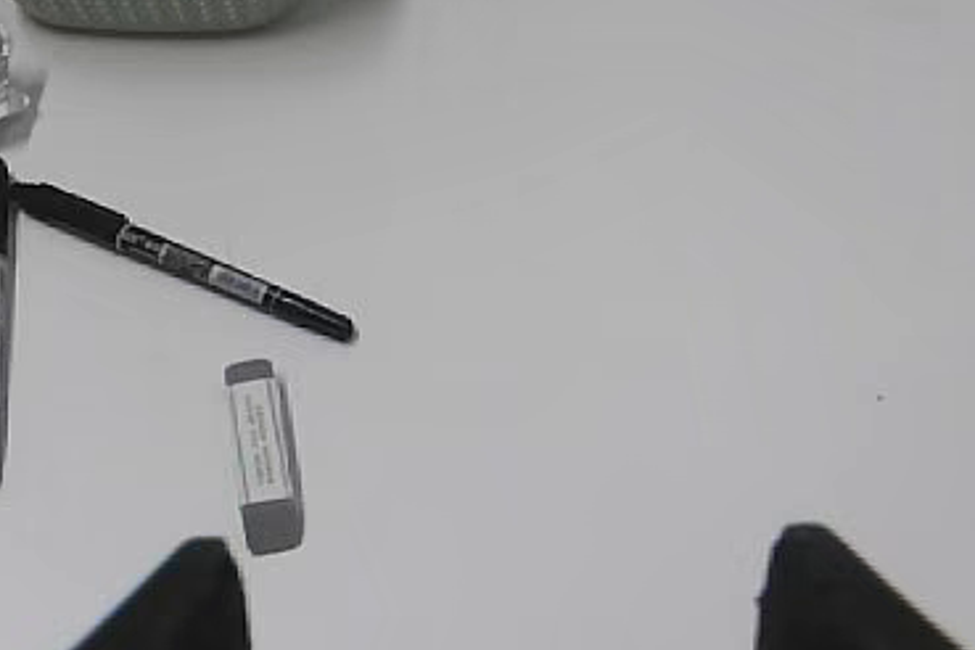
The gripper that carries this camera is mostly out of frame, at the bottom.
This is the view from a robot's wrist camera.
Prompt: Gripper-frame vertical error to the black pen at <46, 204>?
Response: 6.9 centimetres down

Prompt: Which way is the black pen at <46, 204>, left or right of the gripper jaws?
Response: left

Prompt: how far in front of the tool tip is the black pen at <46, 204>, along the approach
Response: approx. 34.8 centimetres

